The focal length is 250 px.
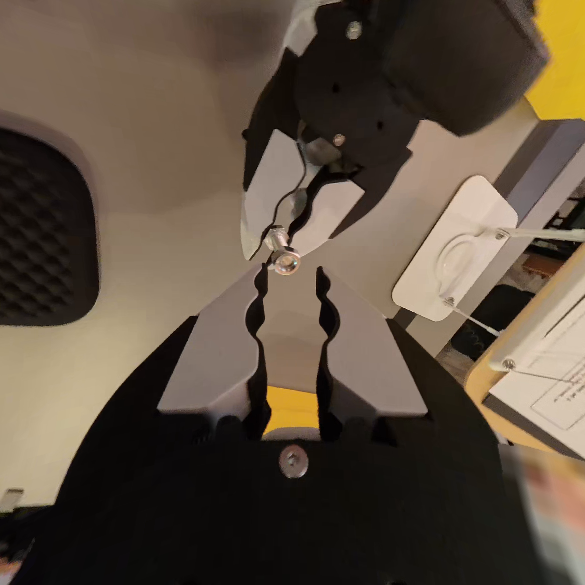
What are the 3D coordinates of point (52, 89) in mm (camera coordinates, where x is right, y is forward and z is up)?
(-197, 202, 167)

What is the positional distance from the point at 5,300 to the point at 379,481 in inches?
14.00

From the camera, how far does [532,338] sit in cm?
26.5

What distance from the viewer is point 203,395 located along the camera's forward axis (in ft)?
0.216

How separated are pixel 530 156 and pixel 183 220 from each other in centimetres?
51.8

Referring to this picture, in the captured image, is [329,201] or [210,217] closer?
[329,201]

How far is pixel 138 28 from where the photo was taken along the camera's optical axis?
0.201m

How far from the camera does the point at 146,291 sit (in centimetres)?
29.5

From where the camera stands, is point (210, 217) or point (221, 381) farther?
point (210, 217)

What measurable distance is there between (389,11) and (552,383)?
0.384 metres

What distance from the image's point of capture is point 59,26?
18.9cm

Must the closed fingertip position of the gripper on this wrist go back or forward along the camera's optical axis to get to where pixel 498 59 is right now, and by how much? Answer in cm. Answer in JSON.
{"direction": "back", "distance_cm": 9.4}

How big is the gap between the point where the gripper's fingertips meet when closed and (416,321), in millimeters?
403

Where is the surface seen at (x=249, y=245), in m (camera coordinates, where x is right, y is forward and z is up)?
(-0.032, 0.184, 0.035)

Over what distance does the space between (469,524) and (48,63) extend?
350 mm

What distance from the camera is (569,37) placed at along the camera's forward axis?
24.1 centimetres

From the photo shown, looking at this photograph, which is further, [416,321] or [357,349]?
[416,321]

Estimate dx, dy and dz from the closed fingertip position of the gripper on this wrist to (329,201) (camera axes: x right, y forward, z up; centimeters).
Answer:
(2.4, 1.0, 4.6)

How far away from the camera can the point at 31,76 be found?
19.5cm

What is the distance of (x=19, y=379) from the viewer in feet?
0.963

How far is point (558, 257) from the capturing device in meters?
1.513

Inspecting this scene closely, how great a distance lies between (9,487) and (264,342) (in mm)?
422

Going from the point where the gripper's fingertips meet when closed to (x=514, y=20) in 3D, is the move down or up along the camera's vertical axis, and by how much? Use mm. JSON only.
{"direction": "up", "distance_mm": 45}

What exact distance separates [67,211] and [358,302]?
0.900 feet

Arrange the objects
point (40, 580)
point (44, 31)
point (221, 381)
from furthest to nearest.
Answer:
1. point (44, 31)
2. point (221, 381)
3. point (40, 580)

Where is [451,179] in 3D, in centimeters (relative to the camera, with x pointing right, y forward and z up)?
(23.0, 35.5, 16.3)

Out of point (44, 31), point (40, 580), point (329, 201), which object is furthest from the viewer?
point (44, 31)
